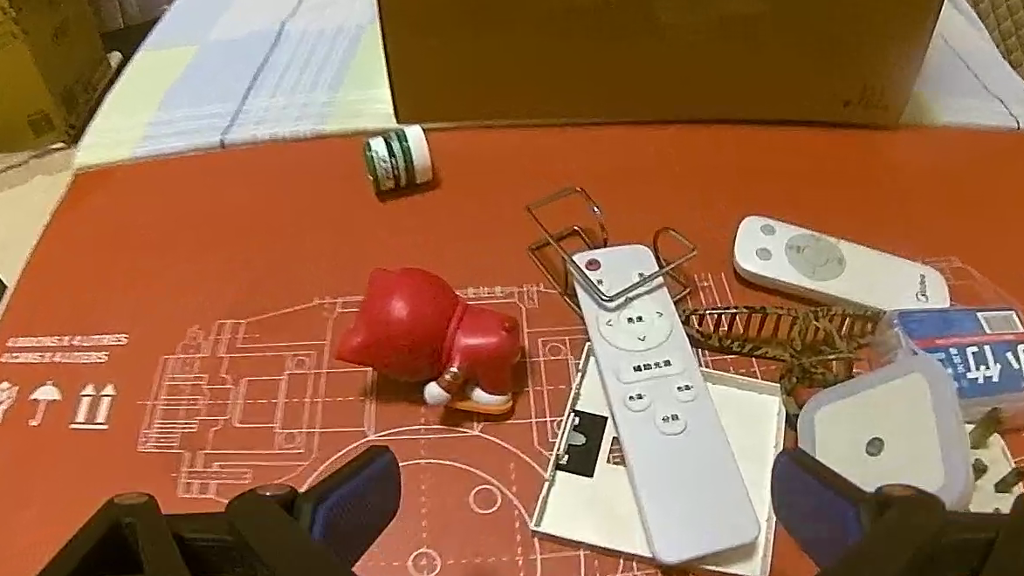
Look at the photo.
Someone directly behind the camera, looking where it looks, wants to face the shorter white remote at <832, 266>. Should they turn right or left?
(A) right (B) left
-> A
Which of the long white remote at <657, 406> or the open cardboard box at <657, 22> would throw a shadow covering more area if both stood equally far from a single light?
(A) the open cardboard box (B) the long white remote
-> A
To nest the small green-banded jar at <400, 161> onto the shorter white remote at <832, 266>, which horizontal direction must the small green-banded jar at <400, 161> move as the camera sees it: right or left?
(A) right (B) left
-> A
Standing equally far from each, which of the long white remote at <657, 406> or the open cardboard box at <657, 22> would call for the shorter focal length to fill the shot?
(A) the long white remote (B) the open cardboard box
-> B
